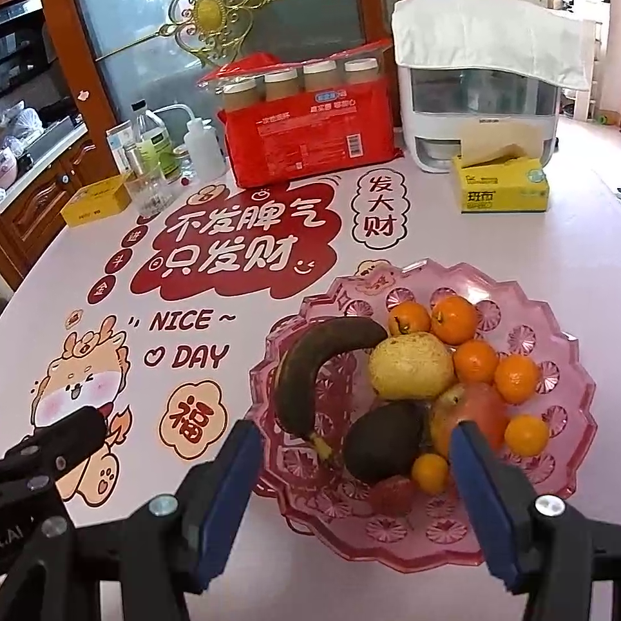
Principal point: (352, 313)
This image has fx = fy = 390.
Report the vector from the camera to the avocado as three numbers in cm, with axes x right, y down, z forward. Answer: [1.9, 9.0, 28.0]
How many cm is the dark banana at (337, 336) from the camera along each axis? The axes are x right, y down, z forward; give signed x, y, z. Answer: [-1.5, 1.0, 33.9]
Provide the 3D position vector of the apple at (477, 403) in the camera's frame, axes x right, y down, z forward, in cm. Answer: [9.3, 6.0, 28.5]
